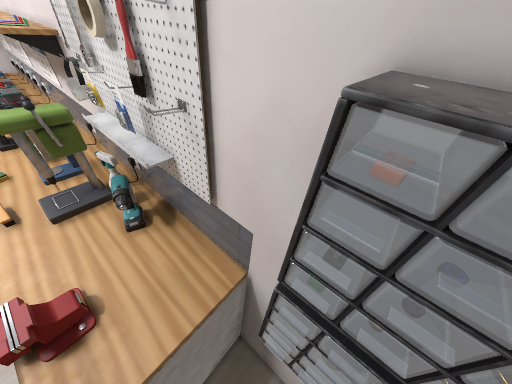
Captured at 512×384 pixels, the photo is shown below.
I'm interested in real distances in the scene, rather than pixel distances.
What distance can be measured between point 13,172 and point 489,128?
5.812 feet

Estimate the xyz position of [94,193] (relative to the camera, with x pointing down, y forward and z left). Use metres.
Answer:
(0.007, 0.975, 0.795)

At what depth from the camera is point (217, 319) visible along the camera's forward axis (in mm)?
769

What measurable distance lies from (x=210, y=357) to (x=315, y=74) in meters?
1.255

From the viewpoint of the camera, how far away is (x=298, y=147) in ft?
1.234

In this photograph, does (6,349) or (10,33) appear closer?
(6,349)

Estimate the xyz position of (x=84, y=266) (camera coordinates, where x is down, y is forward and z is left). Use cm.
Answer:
(27.9, 74.1, 64.2)

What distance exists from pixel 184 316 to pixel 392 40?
81.8 centimetres

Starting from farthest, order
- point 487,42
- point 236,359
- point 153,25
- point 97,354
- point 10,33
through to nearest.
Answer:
point 236,359, point 10,33, point 97,354, point 153,25, point 487,42

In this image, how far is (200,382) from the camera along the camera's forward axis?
1087 millimetres

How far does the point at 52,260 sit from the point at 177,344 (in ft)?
1.936

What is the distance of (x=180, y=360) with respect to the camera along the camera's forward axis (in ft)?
2.182

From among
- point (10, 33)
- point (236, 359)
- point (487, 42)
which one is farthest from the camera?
point (236, 359)

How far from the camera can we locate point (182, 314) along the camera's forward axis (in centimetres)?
65.1

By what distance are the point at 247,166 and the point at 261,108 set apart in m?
0.150

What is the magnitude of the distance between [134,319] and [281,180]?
646 millimetres

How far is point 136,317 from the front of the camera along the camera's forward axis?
2.079 ft

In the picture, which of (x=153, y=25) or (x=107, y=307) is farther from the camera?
(x=107, y=307)

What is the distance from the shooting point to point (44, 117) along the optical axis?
2.326 feet

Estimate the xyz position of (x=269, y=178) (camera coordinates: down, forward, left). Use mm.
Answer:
(-32, 465, -32)

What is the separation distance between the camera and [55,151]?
779 mm

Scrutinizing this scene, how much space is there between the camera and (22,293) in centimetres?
65.6

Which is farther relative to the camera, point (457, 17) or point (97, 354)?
point (97, 354)
